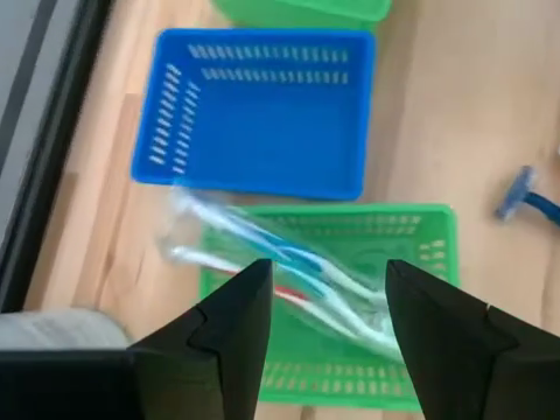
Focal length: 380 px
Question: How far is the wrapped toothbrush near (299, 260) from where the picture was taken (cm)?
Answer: 23.2

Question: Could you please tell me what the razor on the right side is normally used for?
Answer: Shaving hair

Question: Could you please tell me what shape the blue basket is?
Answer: Roughly rectangular

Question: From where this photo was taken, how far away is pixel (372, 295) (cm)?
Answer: 23.5

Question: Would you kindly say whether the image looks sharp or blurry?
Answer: Somewhat blurry

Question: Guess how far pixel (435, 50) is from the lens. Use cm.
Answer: 29.0

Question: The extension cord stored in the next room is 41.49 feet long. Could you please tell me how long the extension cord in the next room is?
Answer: 41.49 feet

